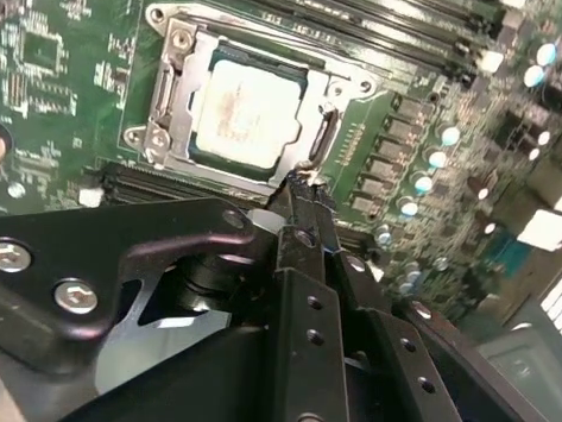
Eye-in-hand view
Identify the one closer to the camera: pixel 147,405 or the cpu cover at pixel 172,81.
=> pixel 147,405
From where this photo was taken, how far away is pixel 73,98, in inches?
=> 8.3 in
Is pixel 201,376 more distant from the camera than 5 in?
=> no
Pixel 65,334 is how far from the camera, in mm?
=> 63 mm
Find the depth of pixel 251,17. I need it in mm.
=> 196 mm
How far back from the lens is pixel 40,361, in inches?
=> 2.5 in
